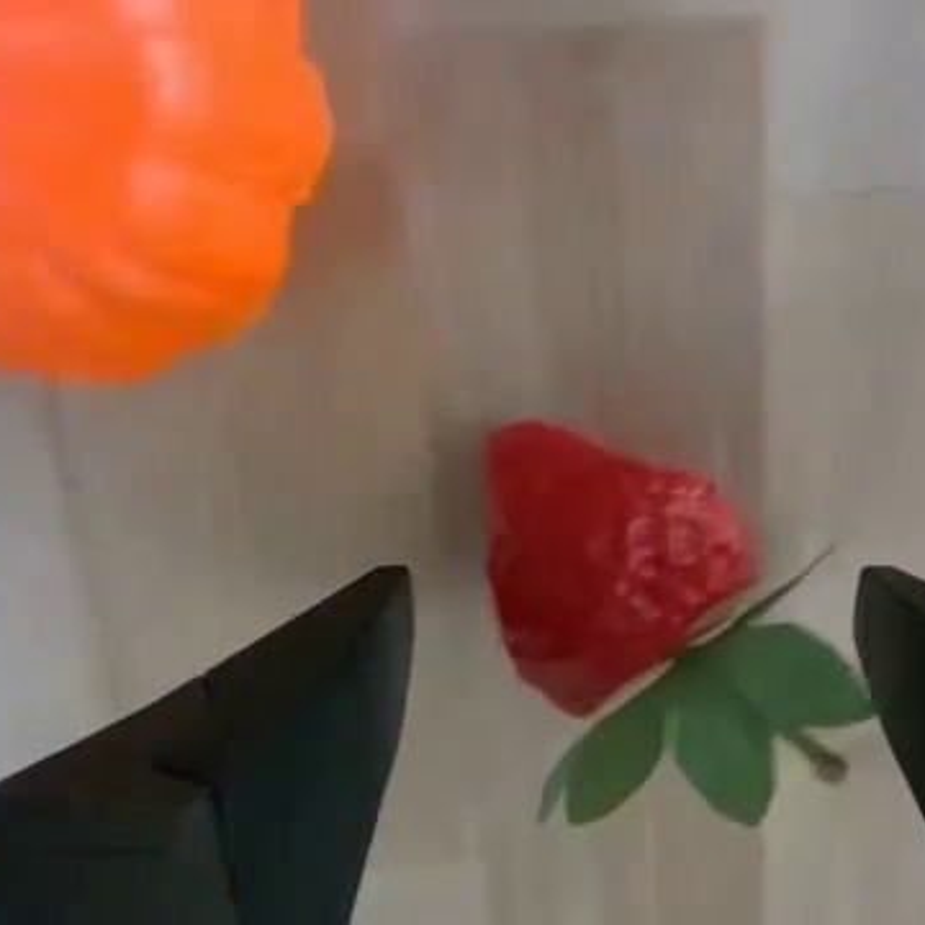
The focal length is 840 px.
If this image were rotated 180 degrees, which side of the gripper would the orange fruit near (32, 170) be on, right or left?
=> right
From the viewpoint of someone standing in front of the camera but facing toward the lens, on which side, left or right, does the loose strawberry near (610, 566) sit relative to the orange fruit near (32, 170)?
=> left
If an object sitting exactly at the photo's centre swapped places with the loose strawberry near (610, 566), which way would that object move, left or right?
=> right
